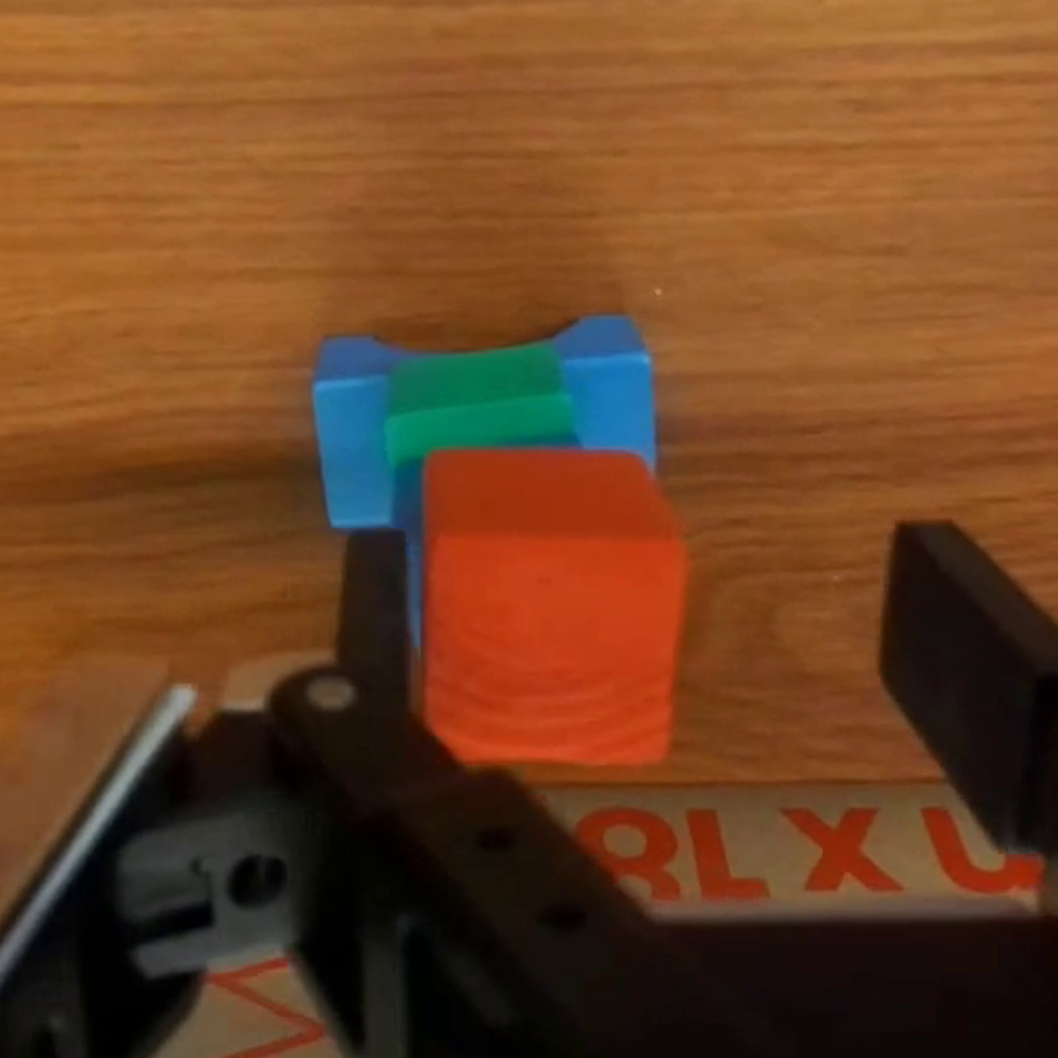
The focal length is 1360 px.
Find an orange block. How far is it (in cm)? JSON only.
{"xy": [554, 571], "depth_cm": 15.6}
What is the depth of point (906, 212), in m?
0.258
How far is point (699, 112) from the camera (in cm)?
25.3
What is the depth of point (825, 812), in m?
0.312
